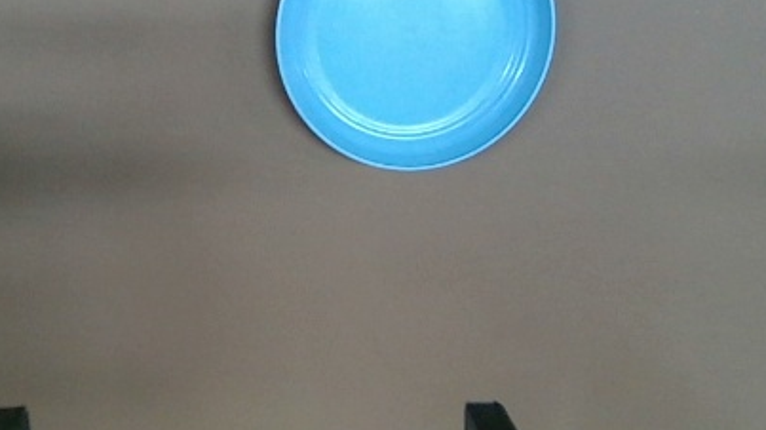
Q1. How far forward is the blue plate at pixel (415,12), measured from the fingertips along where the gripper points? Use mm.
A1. 383 millimetres.

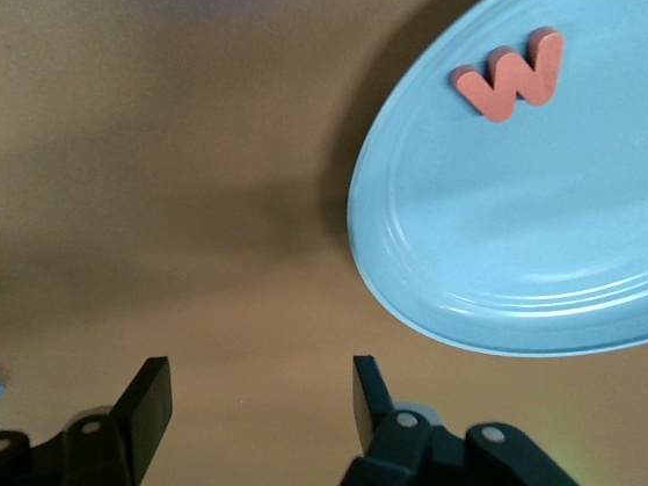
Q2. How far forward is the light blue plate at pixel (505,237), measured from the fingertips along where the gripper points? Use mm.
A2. 48 millimetres.

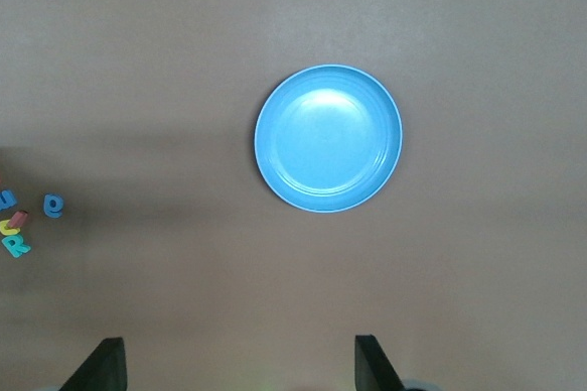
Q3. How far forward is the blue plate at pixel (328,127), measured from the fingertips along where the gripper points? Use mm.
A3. 384 millimetres.

